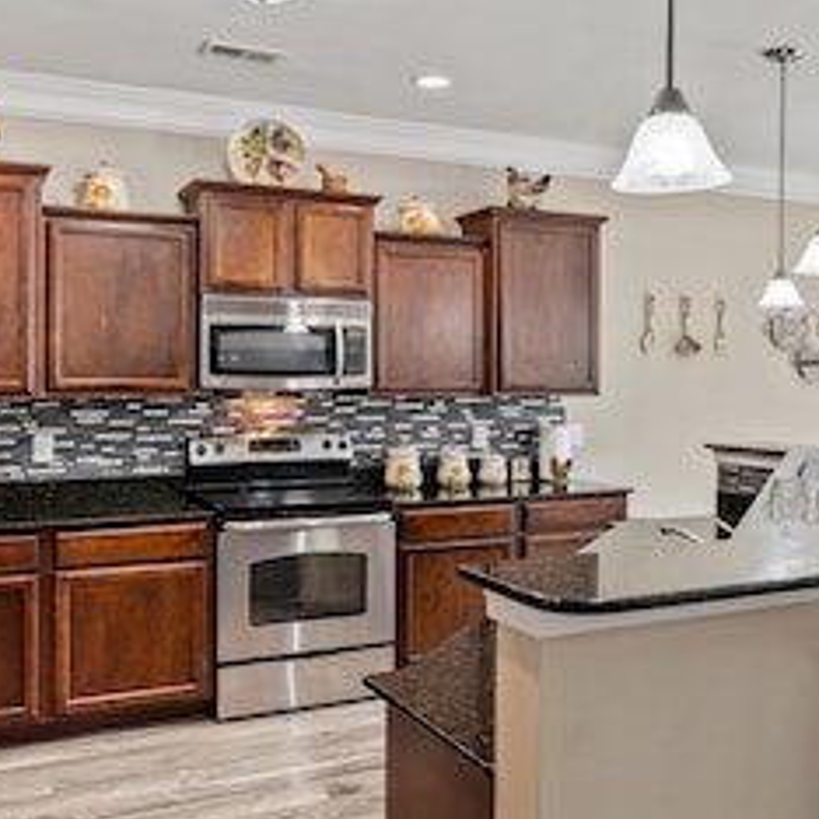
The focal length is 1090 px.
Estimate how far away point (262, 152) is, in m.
4.746
